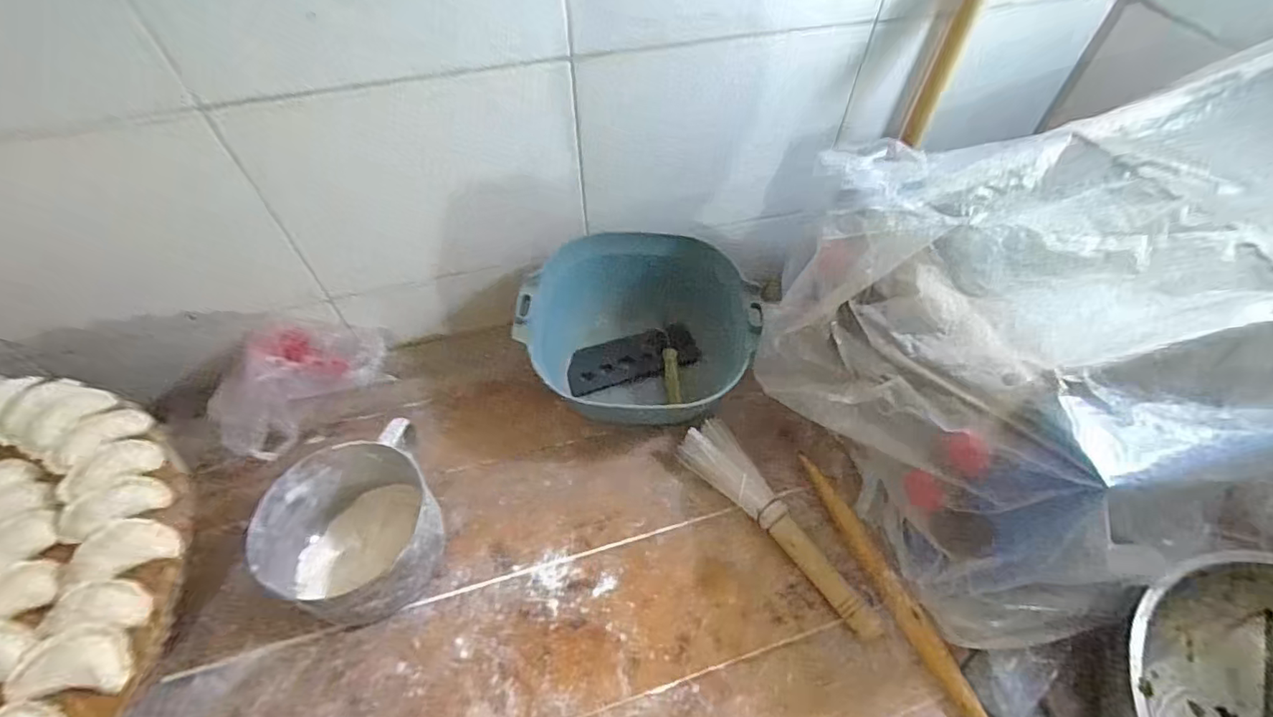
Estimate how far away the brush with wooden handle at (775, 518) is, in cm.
54.9
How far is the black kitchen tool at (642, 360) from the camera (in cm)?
67.7
